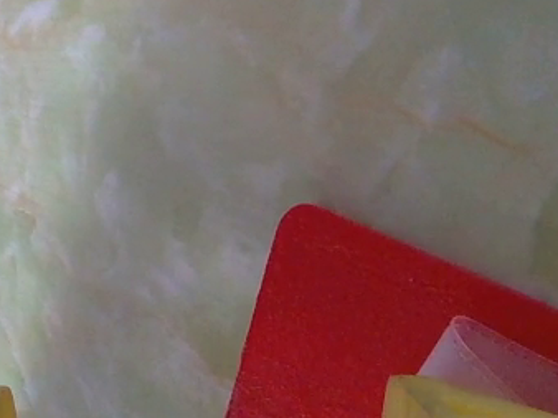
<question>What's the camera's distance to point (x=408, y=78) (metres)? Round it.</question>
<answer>about 0.10 metres</answer>
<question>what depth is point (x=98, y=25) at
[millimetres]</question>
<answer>about 157 millimetres</answer>
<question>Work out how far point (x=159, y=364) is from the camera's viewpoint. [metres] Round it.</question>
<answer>about 0.16 metres</answer>
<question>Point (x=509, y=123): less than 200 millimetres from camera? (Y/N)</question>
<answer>Y</answer>
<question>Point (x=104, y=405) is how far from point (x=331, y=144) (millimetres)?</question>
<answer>about 108 millimetres</answer>
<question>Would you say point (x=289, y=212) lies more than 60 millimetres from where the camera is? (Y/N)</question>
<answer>Y</answer>
